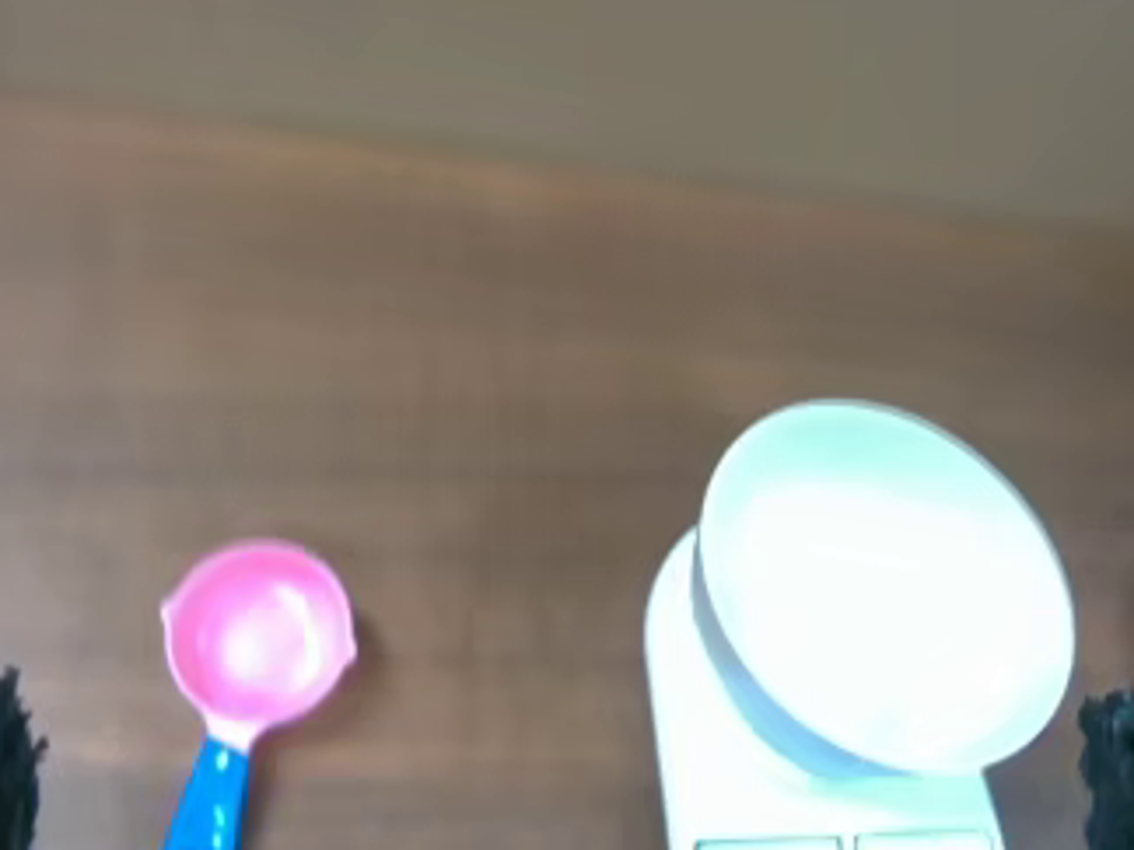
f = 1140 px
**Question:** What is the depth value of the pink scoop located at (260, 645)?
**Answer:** The estimated depth of the pink scoop located at (260, 645) from the camera is 49.8 centimetres.

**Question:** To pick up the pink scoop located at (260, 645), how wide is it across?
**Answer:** The estimated width of the pink scoop located at (260, 645) is 7.6 centimetres.

